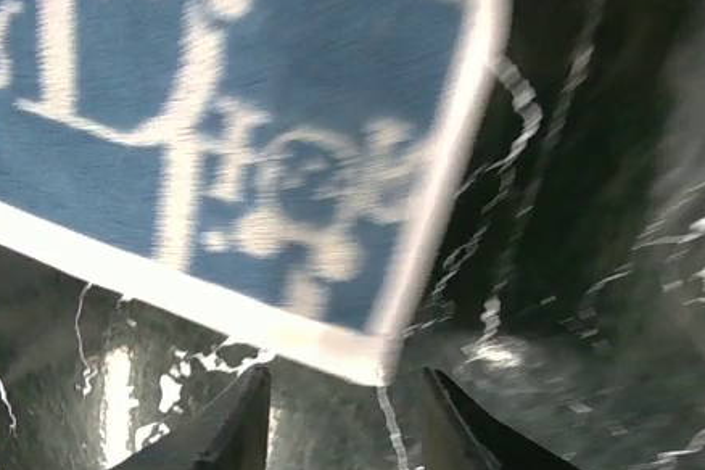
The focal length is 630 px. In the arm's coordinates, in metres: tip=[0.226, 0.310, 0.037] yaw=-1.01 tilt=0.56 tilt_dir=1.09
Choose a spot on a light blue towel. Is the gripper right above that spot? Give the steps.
Light blue towel: at (210, 111)
Spot straight below the gripper: (367, 349)
Gap right in the picture ≈ -0.039 m
Gap up in the picture ≈ 0.060 m
Picture right, in the arm's axes = (cos(yaw), sin(yaw)) = (cos(-1.01), sin(-1.01)) = (0.532, -0.847)
Picture up, in the arm's axes = (-sin(yaw), cos(yaw)) = (0.847, 0.532)
Move = gap right * picture right + gap up * picture up = -0.039 * (0.532, -0.847) + 0.060 * (0.847, 0.532) = (0.030, 0.065) m
Goal = tip + move = (0.226, 0.310) + (0.030, 0.065) = (0.256, 0.375) m
Length of the move = sqrt(0.030^2 + 0.065^2) = 0.072 m
Lined up (within 0.02 m)? 0.072 >= 0.02, so no
